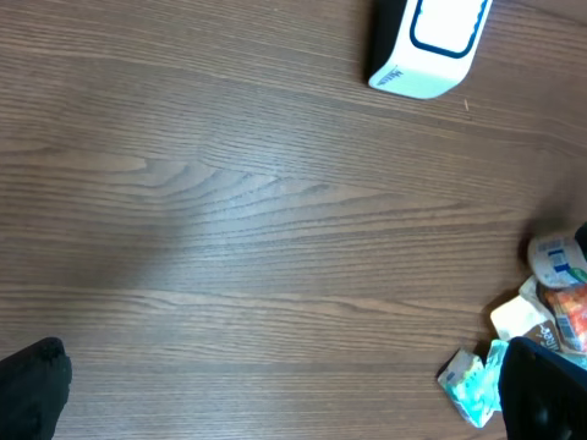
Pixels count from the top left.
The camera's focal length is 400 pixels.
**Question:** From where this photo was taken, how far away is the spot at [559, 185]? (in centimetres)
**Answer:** 54.2 cm

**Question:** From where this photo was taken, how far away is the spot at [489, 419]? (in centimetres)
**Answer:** 51.4 cm

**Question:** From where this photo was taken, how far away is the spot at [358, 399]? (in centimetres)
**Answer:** 44.8 cm

